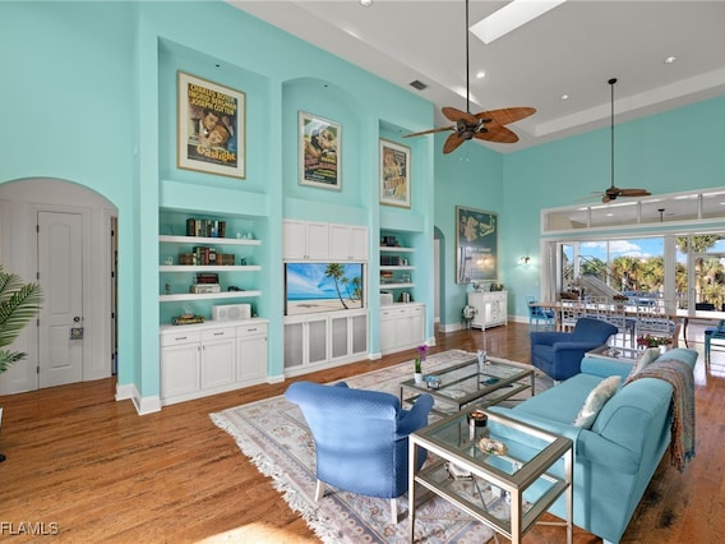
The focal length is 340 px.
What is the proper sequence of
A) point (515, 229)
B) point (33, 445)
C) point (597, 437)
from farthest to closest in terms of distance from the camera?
1. point (515, 229)
2. point (33, 445)
3. point (597, 437)

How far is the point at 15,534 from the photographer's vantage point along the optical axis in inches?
84.8

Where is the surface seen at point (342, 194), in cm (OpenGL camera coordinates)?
(-32, 132, -586)

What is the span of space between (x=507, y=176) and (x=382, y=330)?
22.2 feet

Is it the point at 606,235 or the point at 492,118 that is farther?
the point at 606,235

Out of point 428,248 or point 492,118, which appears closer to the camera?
point 492,118

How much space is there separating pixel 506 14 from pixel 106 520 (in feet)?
23.3

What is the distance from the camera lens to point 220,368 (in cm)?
440

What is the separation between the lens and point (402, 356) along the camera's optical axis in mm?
5989

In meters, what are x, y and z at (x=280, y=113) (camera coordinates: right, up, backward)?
(-1.13, 2.22, -4.82)

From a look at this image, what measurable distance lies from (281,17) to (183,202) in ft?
9.31

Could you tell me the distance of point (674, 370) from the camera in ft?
7.34

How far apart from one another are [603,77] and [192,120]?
7245 mm

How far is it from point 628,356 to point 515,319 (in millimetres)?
6134

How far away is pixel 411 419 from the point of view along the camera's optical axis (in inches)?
83.2

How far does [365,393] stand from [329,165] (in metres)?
4.42

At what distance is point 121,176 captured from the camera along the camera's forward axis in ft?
13.9

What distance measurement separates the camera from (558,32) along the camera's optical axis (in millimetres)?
5060

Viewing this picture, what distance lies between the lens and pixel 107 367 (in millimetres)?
5019

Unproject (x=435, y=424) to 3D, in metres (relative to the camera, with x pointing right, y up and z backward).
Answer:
(0.44, -0.91, -2.01)

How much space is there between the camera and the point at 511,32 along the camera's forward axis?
16.6 feet

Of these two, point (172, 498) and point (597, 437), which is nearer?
point (597, 437)

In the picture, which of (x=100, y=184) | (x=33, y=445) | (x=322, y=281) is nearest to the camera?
(x=33, y=445)
